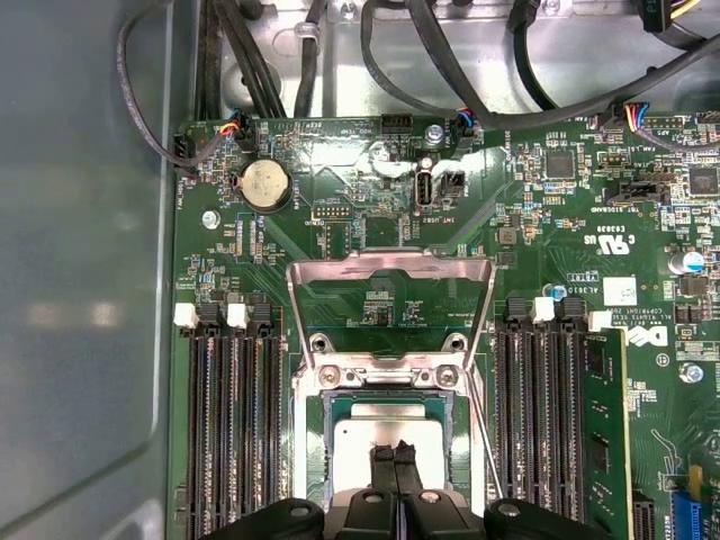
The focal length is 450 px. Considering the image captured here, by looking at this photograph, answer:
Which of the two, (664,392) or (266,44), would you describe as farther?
(266,44)

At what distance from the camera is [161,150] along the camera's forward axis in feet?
0.54

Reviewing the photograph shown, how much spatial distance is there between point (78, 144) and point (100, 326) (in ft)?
0.19

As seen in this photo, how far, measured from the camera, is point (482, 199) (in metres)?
0.18

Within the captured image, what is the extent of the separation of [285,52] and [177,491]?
0.20 m

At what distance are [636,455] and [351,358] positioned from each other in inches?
4.71

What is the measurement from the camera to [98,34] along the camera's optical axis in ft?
0.47

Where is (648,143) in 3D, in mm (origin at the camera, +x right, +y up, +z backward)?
(121, 56, -184)

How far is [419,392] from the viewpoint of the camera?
0.17 metres

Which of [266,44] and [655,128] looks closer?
[655,128]

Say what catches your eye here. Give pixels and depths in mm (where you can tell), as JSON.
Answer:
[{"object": "coin battery", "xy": [266, 183], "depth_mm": 183}, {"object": "cpu cover", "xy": [389, 271]}]

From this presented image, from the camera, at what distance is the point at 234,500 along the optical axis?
0.18 m

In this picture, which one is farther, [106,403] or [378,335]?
[378,335]

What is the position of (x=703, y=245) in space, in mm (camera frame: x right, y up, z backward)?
(141, 13, -180)

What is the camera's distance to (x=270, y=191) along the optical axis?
7.18 inches

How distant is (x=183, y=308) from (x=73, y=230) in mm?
49

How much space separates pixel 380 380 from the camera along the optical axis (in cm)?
17.7

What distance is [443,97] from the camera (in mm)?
204
